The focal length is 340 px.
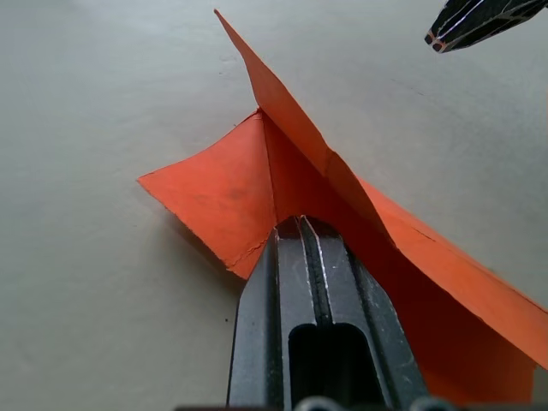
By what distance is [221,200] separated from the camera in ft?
0.362

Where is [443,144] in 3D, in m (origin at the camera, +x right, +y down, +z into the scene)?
(0.090, -0.031, 0.179)

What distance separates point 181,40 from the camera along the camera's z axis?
17.6cm

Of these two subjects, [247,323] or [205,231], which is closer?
[247,323]

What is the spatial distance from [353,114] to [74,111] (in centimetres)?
12.6

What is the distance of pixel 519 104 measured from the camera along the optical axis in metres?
0.223

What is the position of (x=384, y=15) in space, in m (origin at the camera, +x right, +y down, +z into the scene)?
(0.081, -0.137, 0.247)

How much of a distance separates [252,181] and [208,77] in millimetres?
75

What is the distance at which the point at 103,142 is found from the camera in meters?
0.127

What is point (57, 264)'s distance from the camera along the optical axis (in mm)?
100

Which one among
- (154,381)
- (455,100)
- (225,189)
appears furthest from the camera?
(455,100)

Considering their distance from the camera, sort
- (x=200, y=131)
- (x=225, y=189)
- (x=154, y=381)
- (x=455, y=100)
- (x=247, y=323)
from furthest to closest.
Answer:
(x=455, y=100)
(x=200, y=131)
(x=225, y=189)
(x=154, y=381)
(x=247, y=323)

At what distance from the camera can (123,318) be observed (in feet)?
0.312

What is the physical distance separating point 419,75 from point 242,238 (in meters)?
0.174

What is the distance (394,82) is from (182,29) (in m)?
0.124

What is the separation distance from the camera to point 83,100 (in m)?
0.137

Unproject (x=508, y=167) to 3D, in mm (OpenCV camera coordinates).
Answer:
(126, -19, 180)

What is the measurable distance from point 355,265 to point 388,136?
0.118 m

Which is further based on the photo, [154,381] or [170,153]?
[170,153]

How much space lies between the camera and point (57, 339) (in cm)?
8.9

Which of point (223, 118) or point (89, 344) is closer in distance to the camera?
point (89, 344)

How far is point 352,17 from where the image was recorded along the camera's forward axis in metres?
0.233

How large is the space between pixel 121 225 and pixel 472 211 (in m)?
0.144
